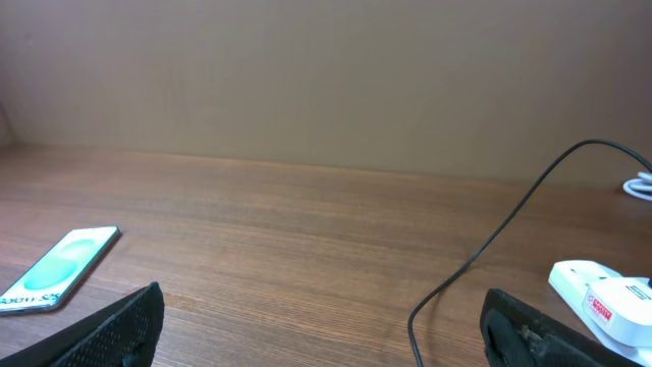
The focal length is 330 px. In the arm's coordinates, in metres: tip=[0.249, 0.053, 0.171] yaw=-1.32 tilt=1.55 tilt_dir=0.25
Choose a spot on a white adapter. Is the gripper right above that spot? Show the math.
White adapter: at (578, 275)
Where the gripper would land: below the image
Error right in the image ≈ 0.247 m
Error up in the image ≈ 0.180 m
Image right, in the arm's axes = (cos(yaw), sin(yaw)) = (cos(-1.32), sin(-1.32)) = (0.248, -0.969)
Image up, in the arm's axes = (-sin(yaw), cos(yaw)) = (0.969, 0.248)
Move = error right × image right + error up × image up = 0.247 × (0.248, -0.969) + 0.180 × (0.969, 0.248) = (0.236, -0.195) m
New position = tip + move = (0.249, 0.053) + (0.236, -0.195) = (0.485, -0.142) m
Distance to move = √(0.236² + (-0.195)²) = 0.306 m
Lined up (within 0.02 m)? 0.306 ≥ 0.02, so no
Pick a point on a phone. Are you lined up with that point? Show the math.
Phone: at (39, 291)
Where the gripper would land: below the image
Error right in the image ≈ -0.310 m
Error up in the image ≈ 0.193 m
Image right, in the arm's axes = (cos(yaw), sin(yaw)) = (cos(-1.32), sin(-1.32)) = (0.248, -0.969)
Image up, in the arm's axes = (-sin(yaw), cos(yaw)) = (0.969, 0.248)
Move = error right × image right + error up × image up = -0.310 × (0.248, -0.969) + 0.193 × (0.969, 0.248) = (0.110, 0.348) m
New position = tip + move = (0.249, 0.053) + (0.110, 0.348) = (0.359, 0.401) m
Distance to move = √(0.110² + 0.348²) = 0.365 m
Lined up (within 0.02 m)? 0.365 ≥ 0.02, so no
